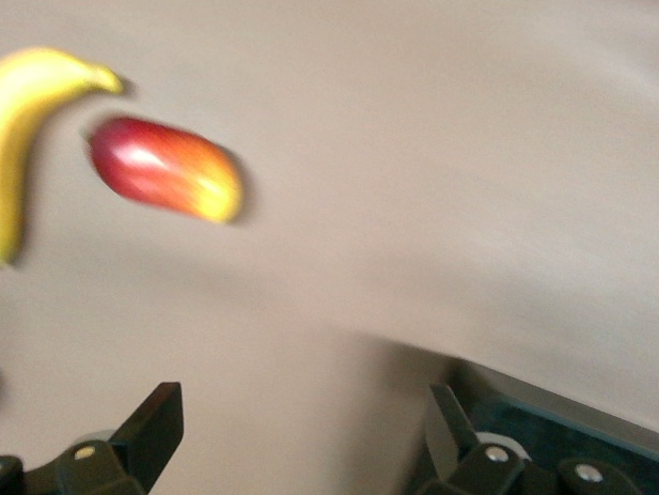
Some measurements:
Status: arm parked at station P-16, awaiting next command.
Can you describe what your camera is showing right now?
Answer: A yellow banana and a red and yellow fruit like a mango lie on a plain pale surface, with black gripper fingers and part of a dark box-like object at the bottom.
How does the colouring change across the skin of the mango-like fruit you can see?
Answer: Deep red blending into yellow
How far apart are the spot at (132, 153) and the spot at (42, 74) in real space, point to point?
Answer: 112 millimeters.
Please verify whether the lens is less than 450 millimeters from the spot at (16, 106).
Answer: Yes.
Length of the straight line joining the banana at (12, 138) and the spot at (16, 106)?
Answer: 28 millimeters.
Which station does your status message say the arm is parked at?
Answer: The arm is parked at station P-16.
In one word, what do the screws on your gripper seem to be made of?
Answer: Metal
